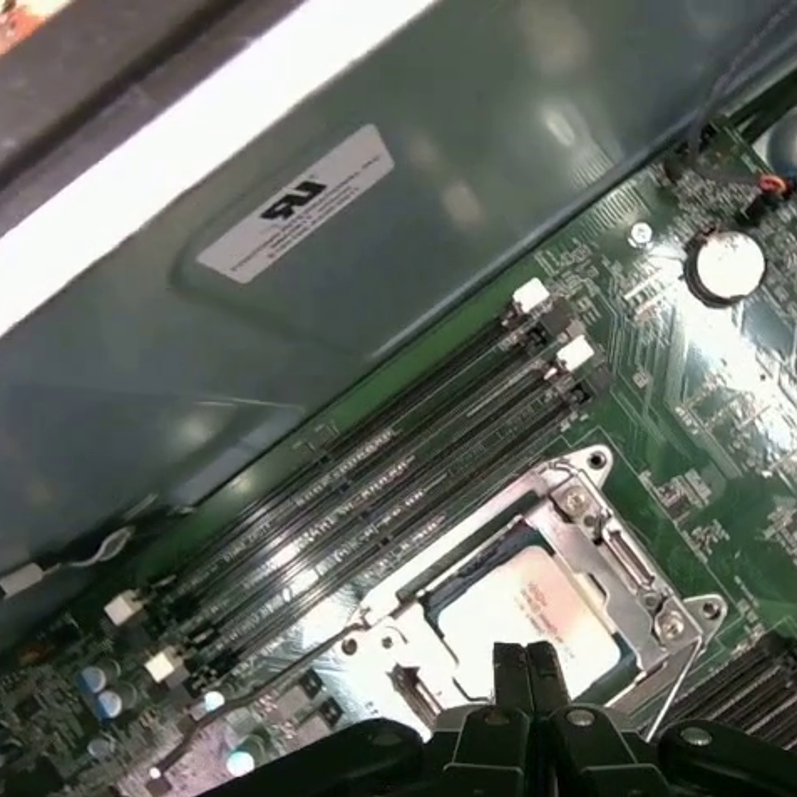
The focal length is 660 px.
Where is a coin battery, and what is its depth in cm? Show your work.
Position in the image: (727, 262)
Opposite edges: (683, 268), (766, 268)
Apparent span = 766 - 683 = 83 px
True span ~ 2.3 cm
Depth = focal length * true span / apparent span = 660 * 2.3 / 83 = 18.3 cm
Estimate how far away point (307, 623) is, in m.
0.202
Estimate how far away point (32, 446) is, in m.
0.107
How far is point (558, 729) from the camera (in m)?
0.102
